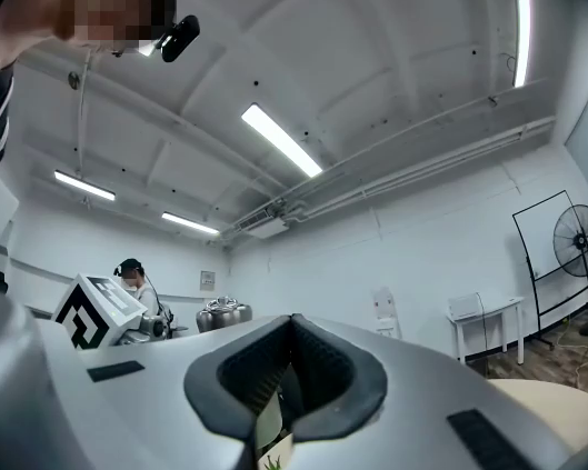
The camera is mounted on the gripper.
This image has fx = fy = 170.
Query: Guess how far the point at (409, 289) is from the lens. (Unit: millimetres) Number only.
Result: 2065
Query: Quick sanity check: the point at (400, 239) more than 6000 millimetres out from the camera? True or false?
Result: False
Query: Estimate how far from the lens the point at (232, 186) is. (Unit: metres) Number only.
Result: 3.119
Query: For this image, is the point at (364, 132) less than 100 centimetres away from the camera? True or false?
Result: False
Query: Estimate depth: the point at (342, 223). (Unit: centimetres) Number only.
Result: 301.2
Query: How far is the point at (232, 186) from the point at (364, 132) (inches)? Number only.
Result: 101.6
